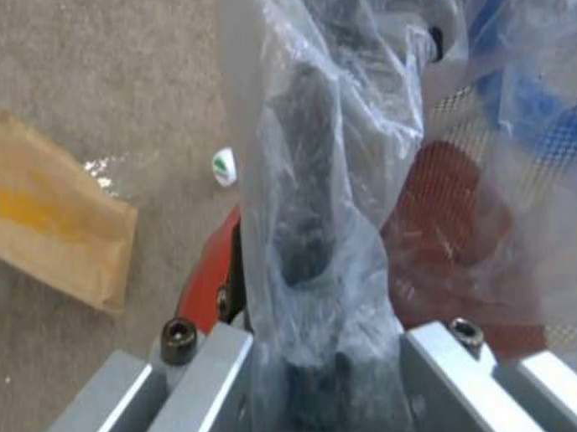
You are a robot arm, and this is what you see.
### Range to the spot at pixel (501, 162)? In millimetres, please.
197

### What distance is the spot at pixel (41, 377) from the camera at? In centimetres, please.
34.4

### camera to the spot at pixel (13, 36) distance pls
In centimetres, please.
42.8

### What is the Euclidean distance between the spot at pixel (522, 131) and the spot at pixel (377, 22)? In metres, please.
0.117

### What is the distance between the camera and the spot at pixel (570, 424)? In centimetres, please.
7.2

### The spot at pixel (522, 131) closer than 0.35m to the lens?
yes

